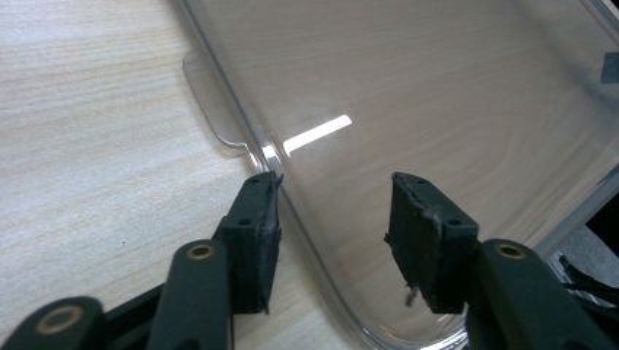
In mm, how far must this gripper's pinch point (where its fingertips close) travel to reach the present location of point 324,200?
5

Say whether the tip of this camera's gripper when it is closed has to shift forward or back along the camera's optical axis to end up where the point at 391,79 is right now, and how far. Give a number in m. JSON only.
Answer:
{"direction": "forward", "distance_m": 0.060}

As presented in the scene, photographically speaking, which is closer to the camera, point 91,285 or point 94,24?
point 91,285

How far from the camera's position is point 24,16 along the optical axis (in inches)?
4.15

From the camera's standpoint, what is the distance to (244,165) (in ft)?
0.35

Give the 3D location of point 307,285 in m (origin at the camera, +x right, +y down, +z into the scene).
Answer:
(-0.001, 0.034, 0.098)

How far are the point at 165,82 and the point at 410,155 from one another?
0.11m

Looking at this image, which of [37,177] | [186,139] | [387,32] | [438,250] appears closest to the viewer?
[438,250]

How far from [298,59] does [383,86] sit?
0.05 metres

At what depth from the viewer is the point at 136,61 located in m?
0.12

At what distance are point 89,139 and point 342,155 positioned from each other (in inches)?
3.51

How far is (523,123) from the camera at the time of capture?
212mm

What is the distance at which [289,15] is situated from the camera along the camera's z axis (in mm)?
159

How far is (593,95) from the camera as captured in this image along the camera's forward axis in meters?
0.27

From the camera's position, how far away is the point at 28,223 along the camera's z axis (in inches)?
3.32

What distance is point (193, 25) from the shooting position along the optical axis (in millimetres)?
132

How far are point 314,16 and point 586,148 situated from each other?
0.22 meters

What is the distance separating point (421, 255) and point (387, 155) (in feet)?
0.26

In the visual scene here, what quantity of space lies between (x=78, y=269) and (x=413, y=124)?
0.15 m

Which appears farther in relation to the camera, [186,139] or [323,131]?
[323,131]

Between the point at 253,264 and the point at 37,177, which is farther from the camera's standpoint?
the point at 37,177

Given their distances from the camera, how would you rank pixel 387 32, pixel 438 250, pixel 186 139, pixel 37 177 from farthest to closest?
1. pixel 387 32
2. pixel 186 139
3. pixel 37 177
4. pixel 438 250

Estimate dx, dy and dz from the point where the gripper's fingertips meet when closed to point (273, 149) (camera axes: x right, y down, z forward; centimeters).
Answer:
(-2.3, -1.7, 0.1)

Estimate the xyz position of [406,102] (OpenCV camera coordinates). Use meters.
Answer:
(0.052, -0.039, 0.172)

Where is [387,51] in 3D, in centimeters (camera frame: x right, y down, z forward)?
(4.5, -7.1, 18.2)

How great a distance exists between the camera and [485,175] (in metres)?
0.17

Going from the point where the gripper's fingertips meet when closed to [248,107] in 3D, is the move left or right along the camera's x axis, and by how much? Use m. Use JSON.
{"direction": "left", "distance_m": 0.032}
